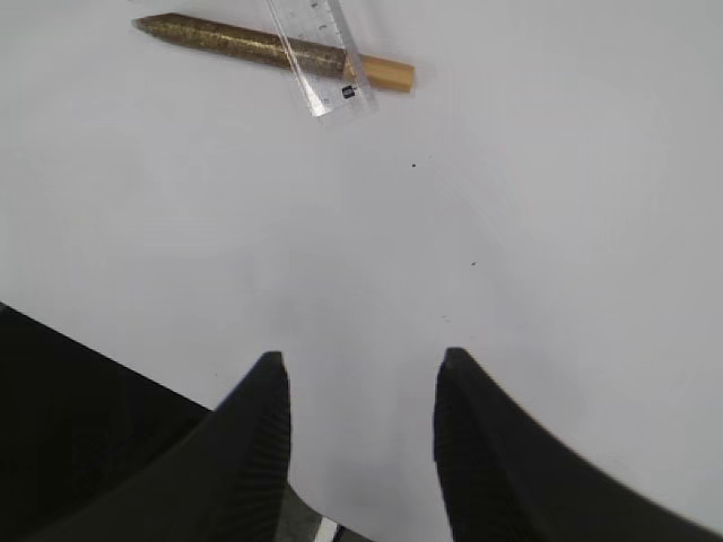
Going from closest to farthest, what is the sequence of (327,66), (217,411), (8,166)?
(217,411) < (327,66) < (8,166)

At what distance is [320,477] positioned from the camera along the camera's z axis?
0.995 ft

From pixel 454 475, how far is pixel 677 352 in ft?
0.78

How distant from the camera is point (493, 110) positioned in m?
0.27

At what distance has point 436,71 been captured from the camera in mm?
268

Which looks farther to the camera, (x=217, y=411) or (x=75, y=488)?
(x=75, y=488)

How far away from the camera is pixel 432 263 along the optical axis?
0.28 metres

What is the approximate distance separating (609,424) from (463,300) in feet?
0.34

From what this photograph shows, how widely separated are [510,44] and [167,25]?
0.16m

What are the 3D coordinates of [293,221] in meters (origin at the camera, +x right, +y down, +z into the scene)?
(-0.036, -0.014, 0.281)

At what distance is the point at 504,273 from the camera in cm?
28.3

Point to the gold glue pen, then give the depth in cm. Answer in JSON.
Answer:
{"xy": [261, 47], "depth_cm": 25.5}

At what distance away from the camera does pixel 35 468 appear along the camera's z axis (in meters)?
0.30

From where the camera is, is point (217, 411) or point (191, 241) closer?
point (217, 411)

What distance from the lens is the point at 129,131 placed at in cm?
27.5

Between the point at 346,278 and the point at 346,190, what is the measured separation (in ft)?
0.15

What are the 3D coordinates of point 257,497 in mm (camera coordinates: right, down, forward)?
(-17, 40, 90)

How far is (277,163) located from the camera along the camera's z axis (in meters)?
0.28
